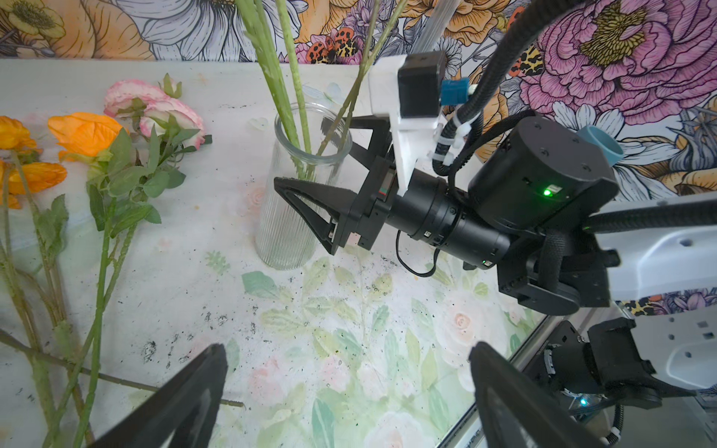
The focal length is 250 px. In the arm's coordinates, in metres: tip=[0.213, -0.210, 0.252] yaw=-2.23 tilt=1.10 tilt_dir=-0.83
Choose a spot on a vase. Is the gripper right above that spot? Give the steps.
Vase: at (281, 236)
Spot straight below the gripper: (276, 390)
Error right in the image ≈ -0.024 m
Error up in the image ≈ 0.143 m
Image right, in the arm's axes = (cos(yaw), sin(yaw)) = (cos(-2.23), sin(-2.23)) = (-0.612, -0.790)
Image up, in the arm's axes = (-sin(yaw), cos(yaw)) = (0.790, -0.612)
Move = error right × image right + error up × image up = -0.024 × (-0.612, -0.790) + 0.143 × (0.790, -0.612) = (0.128, -0.069) m
Target = tip + move = (0.213, -0.210) + (0.128, -0.069) = (0.341, -0.279) m
Length of the move = √(0.128² + (-0.069)²) = 0.145 m
Lined up (within 0.02 m)? 0.145 ≥ 0.02, so no
